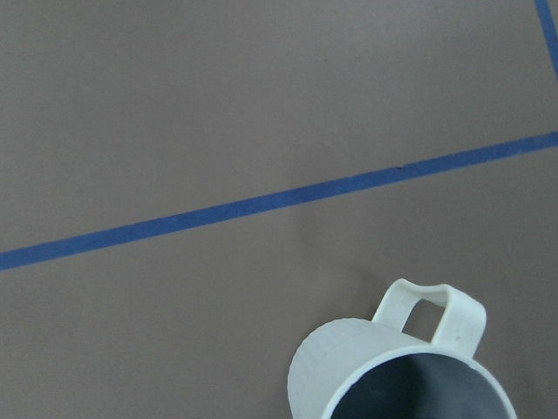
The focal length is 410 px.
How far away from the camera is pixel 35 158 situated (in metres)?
0.24

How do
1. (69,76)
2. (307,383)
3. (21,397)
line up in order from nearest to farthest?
1. (307,383)
2. (21,397)
3. (69,76)

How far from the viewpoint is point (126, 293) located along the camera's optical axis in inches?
9.39

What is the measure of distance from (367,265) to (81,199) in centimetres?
17.8

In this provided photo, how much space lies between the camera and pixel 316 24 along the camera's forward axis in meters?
0.27

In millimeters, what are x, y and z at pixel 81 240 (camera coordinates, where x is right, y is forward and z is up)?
(-116, 238, -17)

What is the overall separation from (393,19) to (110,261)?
240 millimetres

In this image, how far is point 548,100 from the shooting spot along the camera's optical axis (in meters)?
0.28

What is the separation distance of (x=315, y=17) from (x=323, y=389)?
0.23m

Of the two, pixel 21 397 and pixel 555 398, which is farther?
pixel 555 398

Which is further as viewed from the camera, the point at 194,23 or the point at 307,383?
the point at 194,23

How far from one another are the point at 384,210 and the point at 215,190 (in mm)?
108

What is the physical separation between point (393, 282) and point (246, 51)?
17.4 centimetres

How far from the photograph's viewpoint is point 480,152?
10.63 inches

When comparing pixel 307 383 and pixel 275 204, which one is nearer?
pixel 307 383

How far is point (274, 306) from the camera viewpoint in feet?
0.81

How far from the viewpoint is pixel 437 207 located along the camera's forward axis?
263mm

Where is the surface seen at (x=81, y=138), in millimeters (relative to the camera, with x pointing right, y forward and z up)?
(-119, 245, 44)

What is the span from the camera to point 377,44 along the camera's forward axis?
0.886ft

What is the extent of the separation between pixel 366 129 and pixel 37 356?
23.9 cm

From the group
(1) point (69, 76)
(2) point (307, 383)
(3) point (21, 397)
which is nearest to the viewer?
(2) point (307, 383)

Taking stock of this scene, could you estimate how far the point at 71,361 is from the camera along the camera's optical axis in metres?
0.23

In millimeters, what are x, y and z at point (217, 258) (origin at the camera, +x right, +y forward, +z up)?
(-38, 246, -28)
